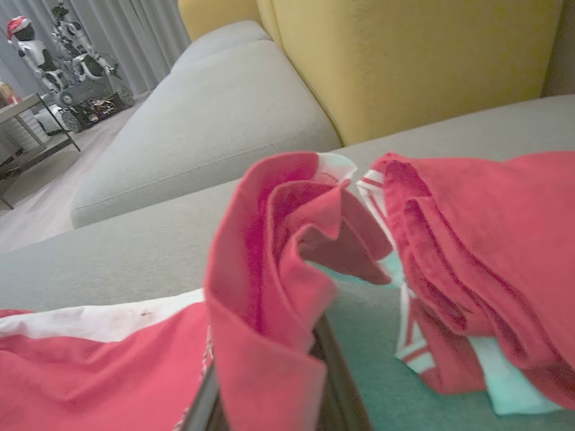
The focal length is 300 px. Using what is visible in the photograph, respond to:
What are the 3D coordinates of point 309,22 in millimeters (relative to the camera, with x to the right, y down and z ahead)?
(42, -371, 594)

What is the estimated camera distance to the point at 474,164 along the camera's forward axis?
192 mm

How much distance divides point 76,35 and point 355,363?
11.999ft

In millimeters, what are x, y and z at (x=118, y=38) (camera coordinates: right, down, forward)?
(-1751, -1847, 3092)

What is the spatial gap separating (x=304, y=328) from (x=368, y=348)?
0.356ft

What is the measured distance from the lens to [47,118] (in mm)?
2921

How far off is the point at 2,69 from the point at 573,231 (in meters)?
4.313

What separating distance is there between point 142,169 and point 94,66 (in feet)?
10.022

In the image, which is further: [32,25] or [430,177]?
[32,25]

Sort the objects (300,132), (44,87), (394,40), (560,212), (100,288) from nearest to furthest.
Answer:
(560,212) → (100,288) → (394,40) → (300,132) → (44,87)

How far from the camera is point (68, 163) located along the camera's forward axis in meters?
2.067

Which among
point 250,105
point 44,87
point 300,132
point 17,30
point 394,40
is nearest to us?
point 394,40

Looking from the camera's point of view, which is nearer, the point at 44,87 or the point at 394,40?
the point at 394,40

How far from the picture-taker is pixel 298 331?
0.223 feet

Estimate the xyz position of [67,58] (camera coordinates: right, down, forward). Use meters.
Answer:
(-2.098, -1.505, 2.786)

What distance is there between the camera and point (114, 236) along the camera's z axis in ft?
1.104

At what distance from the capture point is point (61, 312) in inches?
7.34

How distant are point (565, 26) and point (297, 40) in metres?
0.542

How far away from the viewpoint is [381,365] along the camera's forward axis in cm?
14.9

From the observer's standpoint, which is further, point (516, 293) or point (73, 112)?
point (73, 112)

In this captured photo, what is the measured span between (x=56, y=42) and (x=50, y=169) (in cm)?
153.6

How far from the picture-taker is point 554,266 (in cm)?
13.3

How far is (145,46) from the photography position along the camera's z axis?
3183 mm
